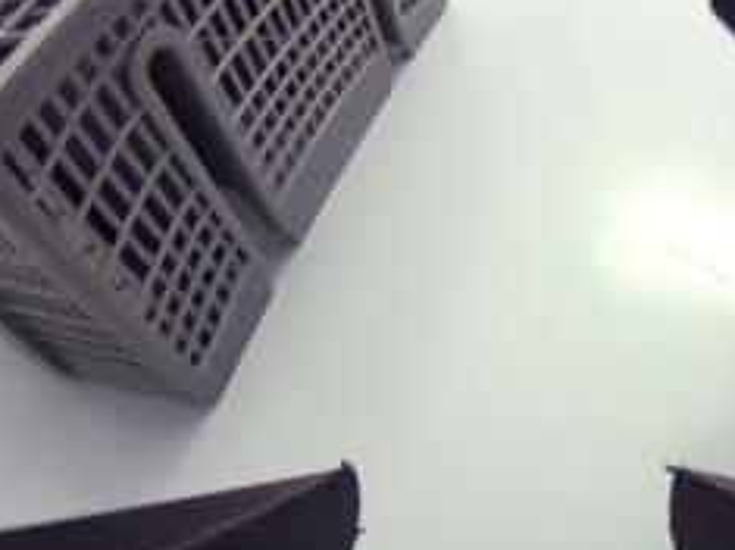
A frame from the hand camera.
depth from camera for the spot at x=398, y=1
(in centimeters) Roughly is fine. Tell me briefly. 26 cm or so.
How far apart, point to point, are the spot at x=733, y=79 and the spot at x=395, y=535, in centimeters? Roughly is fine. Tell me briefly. They're about 19 cm apart.
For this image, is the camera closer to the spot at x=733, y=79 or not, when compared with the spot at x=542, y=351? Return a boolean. false
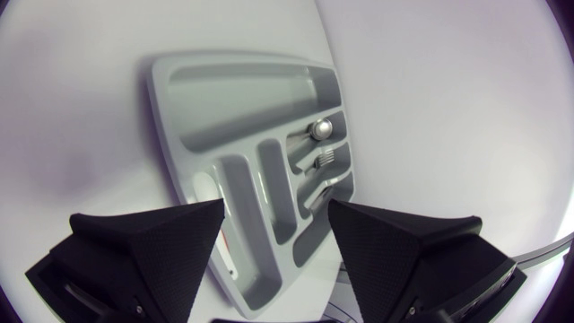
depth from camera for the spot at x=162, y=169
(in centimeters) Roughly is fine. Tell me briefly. 15 cm or so.
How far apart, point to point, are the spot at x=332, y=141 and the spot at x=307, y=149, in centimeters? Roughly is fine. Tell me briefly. They're about 6 cm apart.
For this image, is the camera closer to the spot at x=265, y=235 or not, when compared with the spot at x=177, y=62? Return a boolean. false
